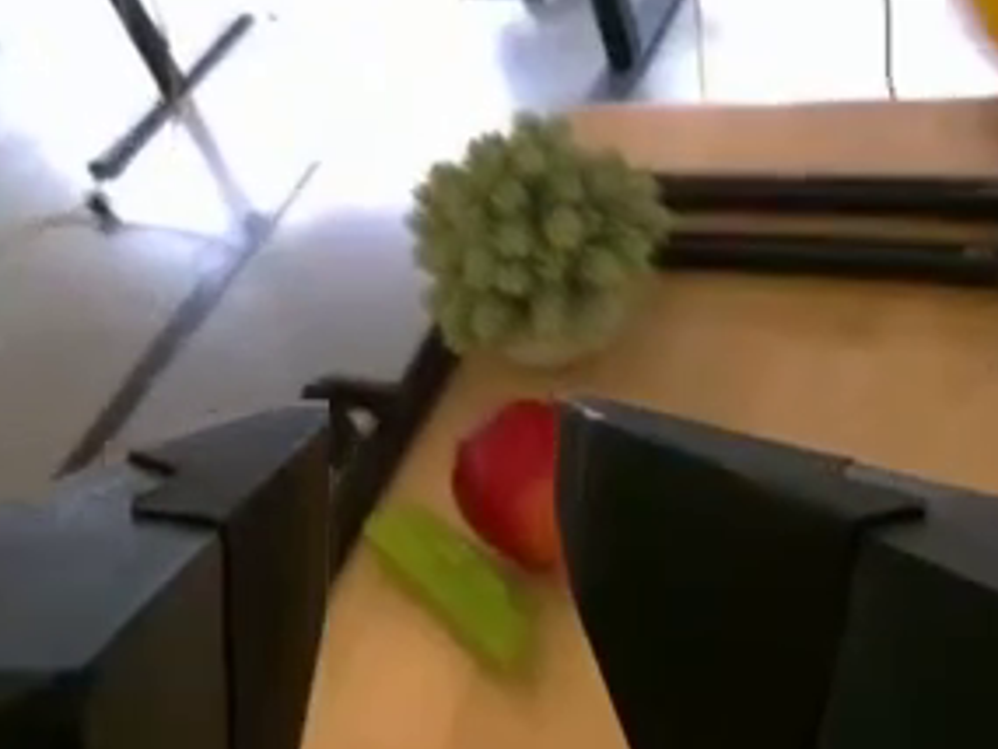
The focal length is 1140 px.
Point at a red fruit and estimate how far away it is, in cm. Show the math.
Position in the image: (506, 456)
Edge pixels: (503, 408), (507, 555)
Size in pixels = √((507 - 503)² + (555 - 408)²) = 147 px
Actual size ≈ 7.6 cm
Depth = focal length × actual size / size in pixels = 1140 × 7.6 / 147 = 58.9 cm
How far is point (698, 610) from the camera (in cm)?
8.1
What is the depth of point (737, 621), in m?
0.076
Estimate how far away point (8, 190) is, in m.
3.253
